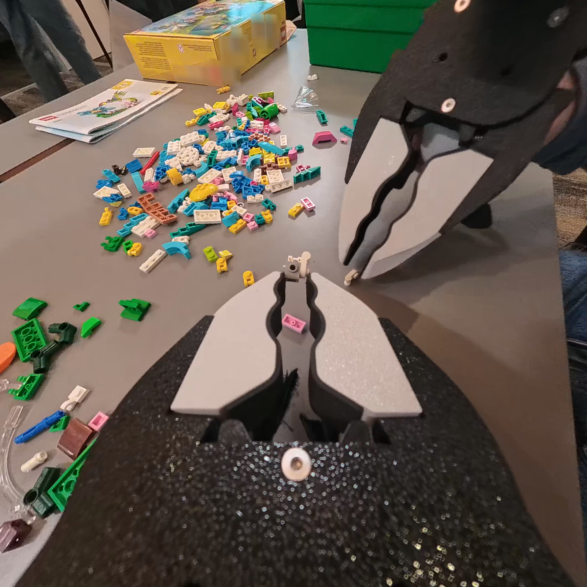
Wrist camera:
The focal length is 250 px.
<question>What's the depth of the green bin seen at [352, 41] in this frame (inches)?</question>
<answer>Around 15.8 inches.</answer>
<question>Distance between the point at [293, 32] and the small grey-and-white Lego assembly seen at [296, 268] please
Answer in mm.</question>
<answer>Around 723 millimeters.</answer>
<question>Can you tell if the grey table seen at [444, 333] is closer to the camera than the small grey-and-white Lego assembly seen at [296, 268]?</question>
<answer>No.</answer>
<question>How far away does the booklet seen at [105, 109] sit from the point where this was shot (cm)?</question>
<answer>Around 39.4 centimeters.</answer>
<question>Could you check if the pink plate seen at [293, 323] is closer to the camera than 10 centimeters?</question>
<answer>No.</answer>
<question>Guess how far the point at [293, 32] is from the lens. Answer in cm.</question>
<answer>Around 56.2 centimeters.</answer>
